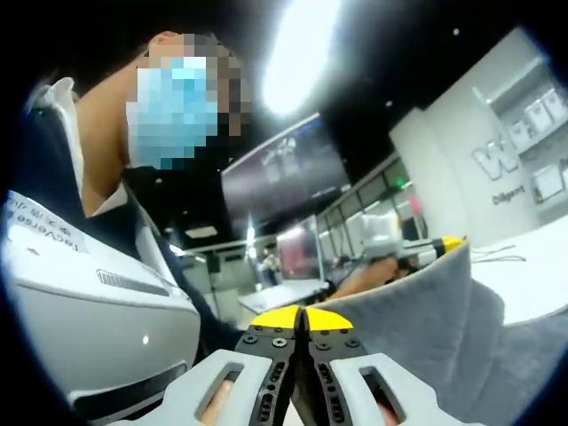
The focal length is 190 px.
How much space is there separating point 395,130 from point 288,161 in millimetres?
2803

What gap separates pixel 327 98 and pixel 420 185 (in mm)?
1853

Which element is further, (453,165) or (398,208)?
(398,208)

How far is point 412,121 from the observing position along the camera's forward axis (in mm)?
2211

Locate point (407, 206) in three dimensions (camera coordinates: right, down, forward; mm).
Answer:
(2260, -302, 3328)

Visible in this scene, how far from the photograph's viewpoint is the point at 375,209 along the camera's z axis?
417.3cm

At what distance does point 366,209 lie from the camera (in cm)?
449.7

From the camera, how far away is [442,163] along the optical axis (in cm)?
194.0

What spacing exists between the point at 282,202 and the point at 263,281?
14.474 feet

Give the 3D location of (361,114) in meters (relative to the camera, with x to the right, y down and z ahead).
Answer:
(1.005, -1.645, 2.424)

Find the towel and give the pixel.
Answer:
[444, 328]

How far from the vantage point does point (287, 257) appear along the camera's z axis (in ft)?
2.776

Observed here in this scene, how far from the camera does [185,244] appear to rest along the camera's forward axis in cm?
436.2

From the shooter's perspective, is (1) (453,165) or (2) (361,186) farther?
(2) (361,186)

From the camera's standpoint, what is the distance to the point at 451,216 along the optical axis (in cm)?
194.3

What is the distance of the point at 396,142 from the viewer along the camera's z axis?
2623mm

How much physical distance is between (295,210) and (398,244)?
0.500 meters

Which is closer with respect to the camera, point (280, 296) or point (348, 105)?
point (280, 296)
